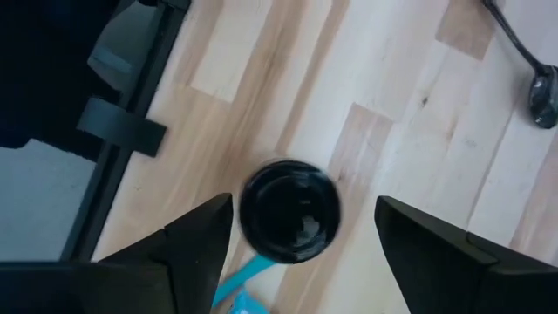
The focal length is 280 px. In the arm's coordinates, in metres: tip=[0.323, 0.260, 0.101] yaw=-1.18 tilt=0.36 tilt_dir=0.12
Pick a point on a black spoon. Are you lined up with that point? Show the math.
Black spoon: pixel (543, 92)
Spot straight below the gripper: (303, 203)
Error right in the image: about 0.216 m
Error up in the image: about 0.070 m
Image right, in the arm's axes = (cos(yaw), sin(yaw)) = (cos(-1.18), sin(-1.18)) = (0.381, -0.925)
Image up, in the arm's axes = (-sin(yaw), cos(yaw)) = (0.925, 0.381)
Move = error right * image right + error up * image up = 0.216 * (0.381, -0.925) + 0.070 * (0.925, 0.381) = (0.147, -0.173) m
Target = tip + move = (0.323, 0.260) + (0.147, -0.173) = (0.470, 0.087) m
Distance to move = sqrt(0.147^2 + (-0.173)^2) = 0.227 m
Lined up (within 0.02 m)? 0.227 >= 0.02, so no
